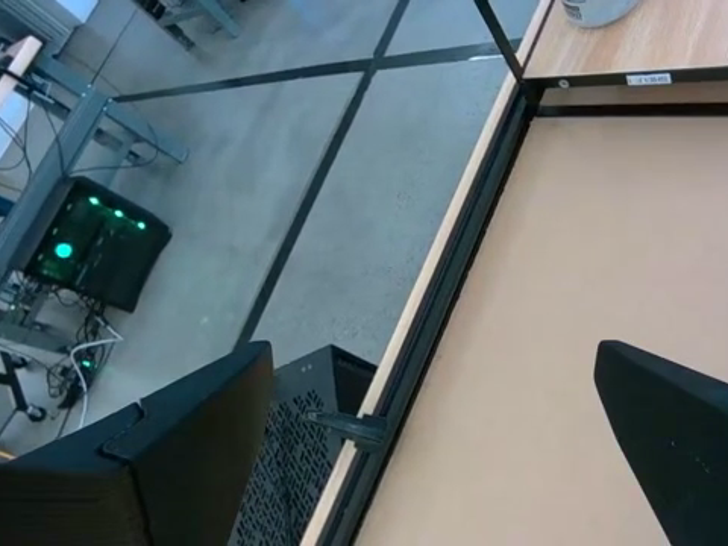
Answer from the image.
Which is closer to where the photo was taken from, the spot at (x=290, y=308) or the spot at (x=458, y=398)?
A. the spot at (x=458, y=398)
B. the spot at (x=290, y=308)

A

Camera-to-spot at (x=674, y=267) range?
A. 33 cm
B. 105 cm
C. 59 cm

A

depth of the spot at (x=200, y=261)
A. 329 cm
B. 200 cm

B

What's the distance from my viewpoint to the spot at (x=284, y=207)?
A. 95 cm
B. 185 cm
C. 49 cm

B

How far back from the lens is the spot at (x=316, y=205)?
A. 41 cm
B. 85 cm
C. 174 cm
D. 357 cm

C

